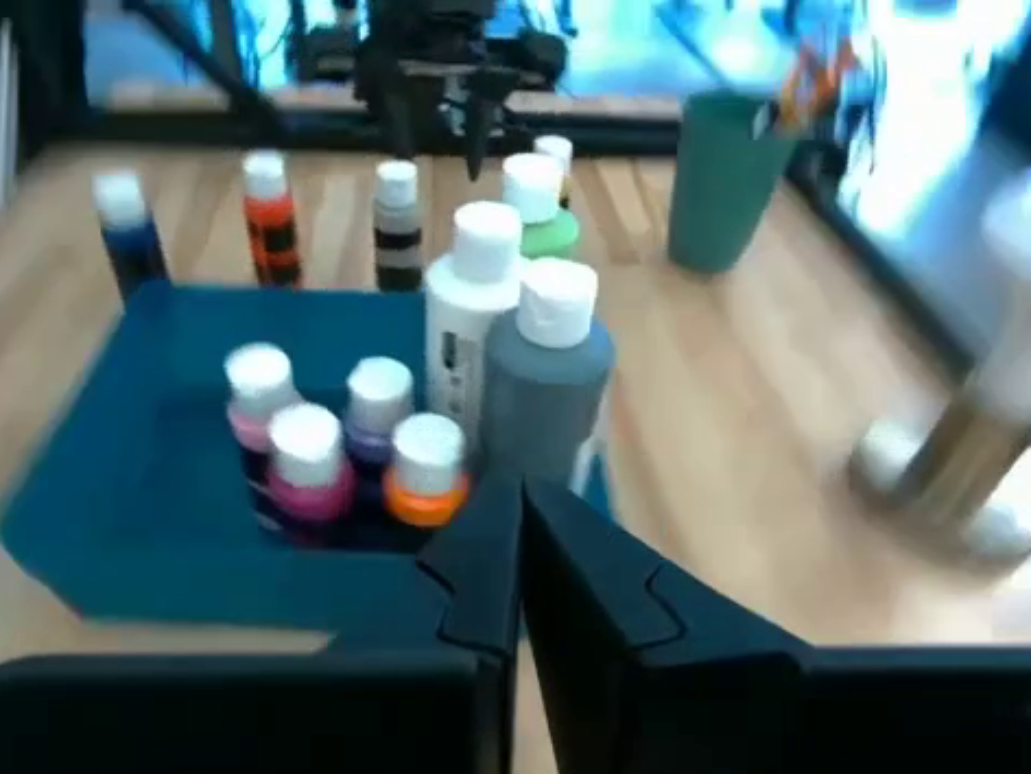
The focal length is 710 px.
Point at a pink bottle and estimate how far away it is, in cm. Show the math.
Pixel: (309, 468)
Edge pixels: (269, 474), (352, 474)
Size in pixels = 352 - 269 = 83 px
Physical size ≈ 3.4 cm
Depth = focal length * physical size / size in pixels = 710 * 3.4 / 83 = 29.1 cm
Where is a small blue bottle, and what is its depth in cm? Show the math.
Pixel: (125, 217)
Edge pixels: (103, 240), (153, 224)
Size in pixels = sqrt((153 - 103)^2 + (240 - 224)^2) = 52 px
Physical size ≈ 3.2 cm
Depth = focal length * physical size / size in pixels = 710 * 3.2 / 52 = 43.7 cm
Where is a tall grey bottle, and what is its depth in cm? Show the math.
Pixel: (551, 357)
Edge pixels: (485, 354), (606, 384)
Size in pixels = sqrt((606 - 485)^2 + (384 - 354)^2) = 125 px
Physical size ≈ 4.6 cm
Depth = focal length * physical size / size in pixels = 710 * 4.6 / 125 = 26.1 cm
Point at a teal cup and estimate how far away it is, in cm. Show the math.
Pixel: (732, 165)
Edge pixels: (710, 275), (745, 97)
Size in pixels = sqrt((745 - 710)^2 + (275 - 97)^2) = 181 px
Physical size ≈ 13.4 cm
Depth = focal length * physical size / size in pixels = 710 * 13.4 / 181 = 52.6 cm
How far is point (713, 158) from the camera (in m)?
0.508
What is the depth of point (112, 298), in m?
0.510
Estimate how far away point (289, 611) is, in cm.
31.0
